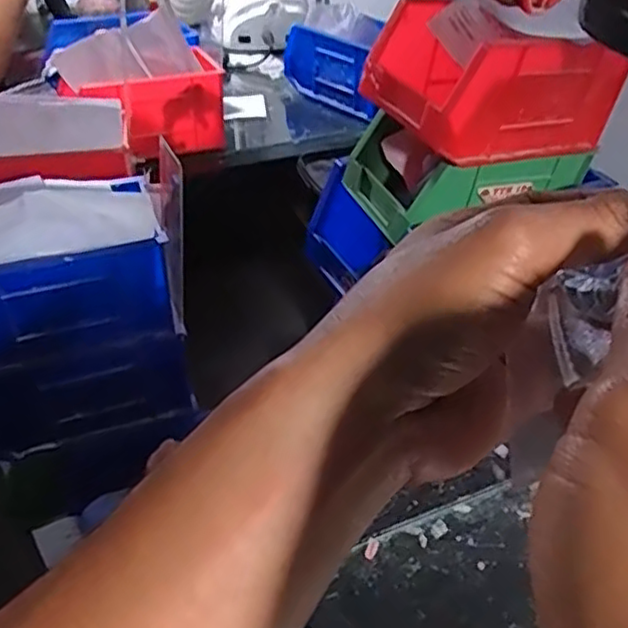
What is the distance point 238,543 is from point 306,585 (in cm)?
2.6

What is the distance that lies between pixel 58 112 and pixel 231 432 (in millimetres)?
454

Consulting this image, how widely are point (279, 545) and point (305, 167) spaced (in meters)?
0.639

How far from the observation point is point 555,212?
197 millimetres

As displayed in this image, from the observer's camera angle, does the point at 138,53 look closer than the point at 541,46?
No

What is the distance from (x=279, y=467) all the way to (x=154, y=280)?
320 millimetres

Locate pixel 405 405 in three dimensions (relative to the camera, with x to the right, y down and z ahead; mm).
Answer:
(26, 26, 195)

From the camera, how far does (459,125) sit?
1.532 feet

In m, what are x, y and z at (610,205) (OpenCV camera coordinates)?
(0.088, -0.032, 0.202)

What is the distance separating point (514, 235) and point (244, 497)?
10.5 cm

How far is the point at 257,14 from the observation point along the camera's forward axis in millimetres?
1099

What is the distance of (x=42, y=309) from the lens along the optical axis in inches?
18.41

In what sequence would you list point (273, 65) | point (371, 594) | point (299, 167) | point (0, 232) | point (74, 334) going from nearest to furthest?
point (371, 594)
point (0, 232)
point (74, 334)
point (299, 167)
point (273, 65)

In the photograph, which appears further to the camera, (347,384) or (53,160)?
(53,160)

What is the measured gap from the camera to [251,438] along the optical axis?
19.2 centimetres

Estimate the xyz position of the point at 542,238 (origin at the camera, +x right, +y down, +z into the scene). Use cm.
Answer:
(6.4, -2.1, 19.2)

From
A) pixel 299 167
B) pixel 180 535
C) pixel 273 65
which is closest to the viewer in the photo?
pixel 180 535

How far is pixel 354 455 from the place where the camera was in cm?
19.3

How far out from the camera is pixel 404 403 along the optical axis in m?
0.195

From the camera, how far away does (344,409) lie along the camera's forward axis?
0.192m

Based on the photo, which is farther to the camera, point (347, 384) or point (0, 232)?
point (0, 232)

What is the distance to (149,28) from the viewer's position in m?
0.796

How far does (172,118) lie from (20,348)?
0.369 meters
